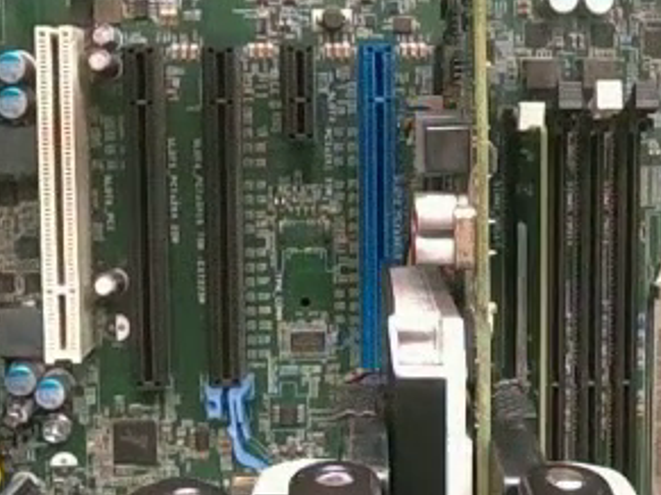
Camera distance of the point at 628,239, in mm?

244

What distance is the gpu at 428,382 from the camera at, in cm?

13.0

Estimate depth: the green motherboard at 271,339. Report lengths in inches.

9.9

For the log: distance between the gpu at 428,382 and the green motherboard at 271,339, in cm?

12.4

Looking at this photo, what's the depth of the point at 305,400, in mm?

253

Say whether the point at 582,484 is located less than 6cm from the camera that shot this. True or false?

false

